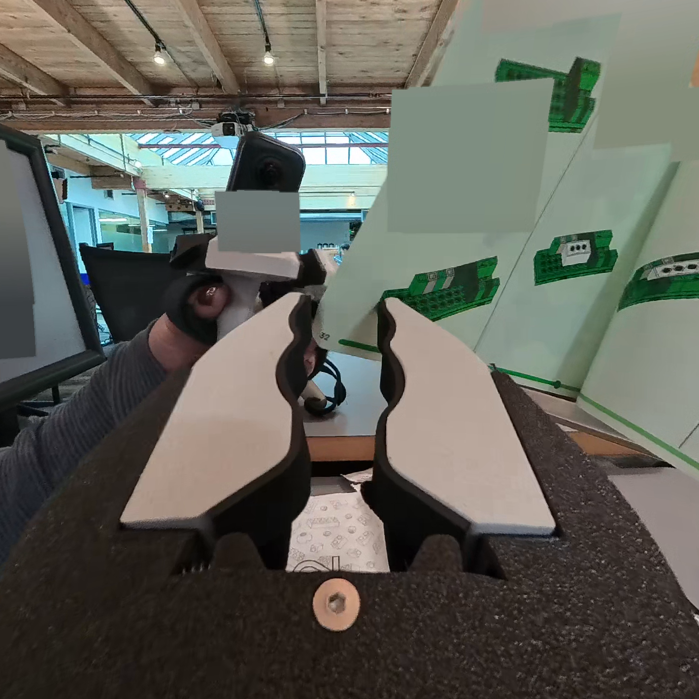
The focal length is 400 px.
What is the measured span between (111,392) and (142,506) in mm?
239

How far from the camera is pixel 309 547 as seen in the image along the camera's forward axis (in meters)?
0.358

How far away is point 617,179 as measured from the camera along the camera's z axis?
225 mm

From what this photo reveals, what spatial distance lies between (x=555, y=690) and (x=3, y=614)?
6.7 centimetres

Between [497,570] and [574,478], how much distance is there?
0.024 meters

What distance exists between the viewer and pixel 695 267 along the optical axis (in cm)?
18.9

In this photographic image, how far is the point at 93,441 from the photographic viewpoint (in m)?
0.264

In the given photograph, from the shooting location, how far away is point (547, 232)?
229 millimetres

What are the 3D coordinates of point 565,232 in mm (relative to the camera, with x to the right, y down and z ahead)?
(128, -70, 235)

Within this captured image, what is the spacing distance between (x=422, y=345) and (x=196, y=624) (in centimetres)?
7.4

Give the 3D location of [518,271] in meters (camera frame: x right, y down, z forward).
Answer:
(0.101, -0.048, 0.237)

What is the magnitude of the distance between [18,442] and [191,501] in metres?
0.284

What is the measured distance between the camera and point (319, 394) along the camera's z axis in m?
0.541

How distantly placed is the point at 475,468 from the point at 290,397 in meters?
0.050

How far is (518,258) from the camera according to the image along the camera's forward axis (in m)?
0.226

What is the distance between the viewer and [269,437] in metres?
0.077

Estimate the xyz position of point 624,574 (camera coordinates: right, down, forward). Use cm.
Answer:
(3.9, 3.2, 5.9)

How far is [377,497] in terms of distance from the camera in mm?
79
